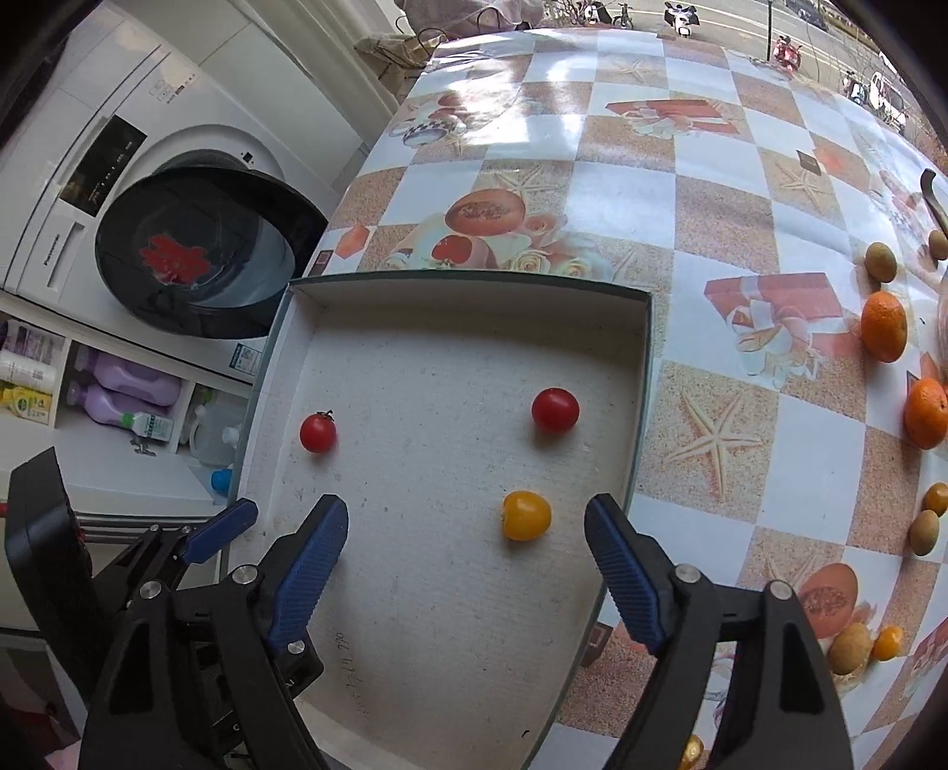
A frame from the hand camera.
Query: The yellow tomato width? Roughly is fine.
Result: 2 cm
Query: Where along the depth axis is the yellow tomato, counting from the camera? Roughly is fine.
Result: 14 cm
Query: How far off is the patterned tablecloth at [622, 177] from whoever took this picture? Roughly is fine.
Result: 18 cm
